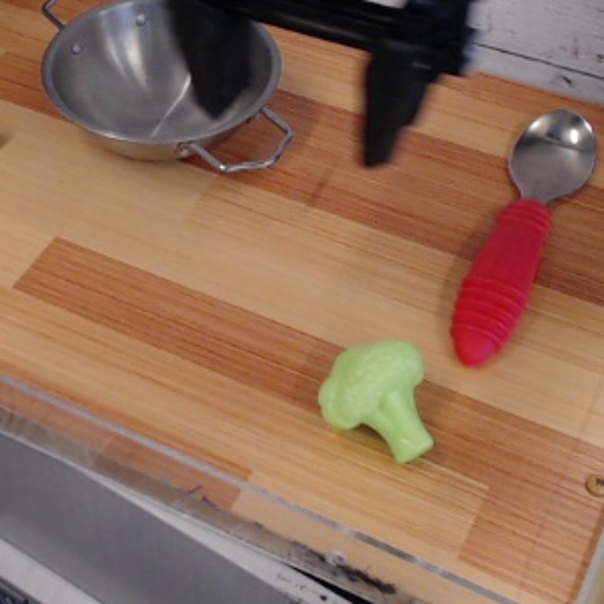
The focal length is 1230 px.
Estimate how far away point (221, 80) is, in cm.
38.9
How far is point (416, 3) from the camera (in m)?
0.344
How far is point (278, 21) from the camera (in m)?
0.366
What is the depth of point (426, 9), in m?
0.342
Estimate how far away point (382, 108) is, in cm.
35.7
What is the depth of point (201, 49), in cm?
37.6
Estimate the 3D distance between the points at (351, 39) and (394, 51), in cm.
2.0
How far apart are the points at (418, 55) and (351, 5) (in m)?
0.030
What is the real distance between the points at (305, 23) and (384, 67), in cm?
3.0
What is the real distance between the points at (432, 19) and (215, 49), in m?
0.070
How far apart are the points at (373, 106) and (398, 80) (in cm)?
1.4
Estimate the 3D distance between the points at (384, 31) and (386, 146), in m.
0.038
